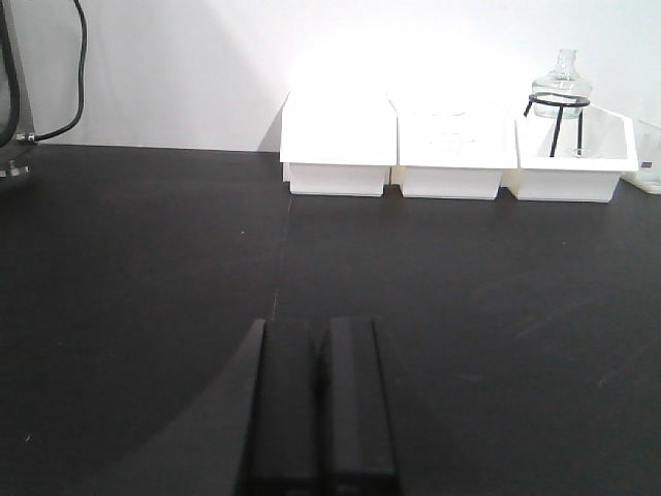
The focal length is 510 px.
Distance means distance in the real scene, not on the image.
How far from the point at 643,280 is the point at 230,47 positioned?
0.66 meters

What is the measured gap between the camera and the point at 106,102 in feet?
2.83

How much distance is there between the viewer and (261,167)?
31.72 inches

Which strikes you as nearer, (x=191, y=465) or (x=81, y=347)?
(x=191, y=465)

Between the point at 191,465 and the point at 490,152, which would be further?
the point at 490,152

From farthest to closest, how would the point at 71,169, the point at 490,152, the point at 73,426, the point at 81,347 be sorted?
the point at 71,169 > the point at 490,152 > the point at 81,347 > the point at 73,426

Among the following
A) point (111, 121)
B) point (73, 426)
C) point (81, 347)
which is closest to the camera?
point (73, 426)

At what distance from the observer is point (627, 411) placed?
346 mm

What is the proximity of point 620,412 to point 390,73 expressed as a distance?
631mm

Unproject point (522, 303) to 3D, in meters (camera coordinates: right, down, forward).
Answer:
(0.187, 0.071, 0.468)

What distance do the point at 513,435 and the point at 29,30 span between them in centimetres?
88.4

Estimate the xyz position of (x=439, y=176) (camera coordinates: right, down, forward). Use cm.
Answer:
(16.4, -6.7, 68.7)

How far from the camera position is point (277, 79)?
0.85 meters

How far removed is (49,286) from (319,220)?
300 mm

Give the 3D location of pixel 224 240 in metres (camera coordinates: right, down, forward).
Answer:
(-0.104, 0.016, 0.568)

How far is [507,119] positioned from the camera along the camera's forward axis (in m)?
0.69

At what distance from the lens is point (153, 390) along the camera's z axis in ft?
1.15

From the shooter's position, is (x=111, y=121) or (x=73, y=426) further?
(x=111, y=121)

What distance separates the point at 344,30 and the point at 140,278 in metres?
0.53

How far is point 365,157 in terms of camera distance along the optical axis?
2.199 feet

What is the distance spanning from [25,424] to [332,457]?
12.67 inches

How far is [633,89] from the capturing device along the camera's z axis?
0.85 meters

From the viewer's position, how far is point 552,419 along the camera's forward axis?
339mm
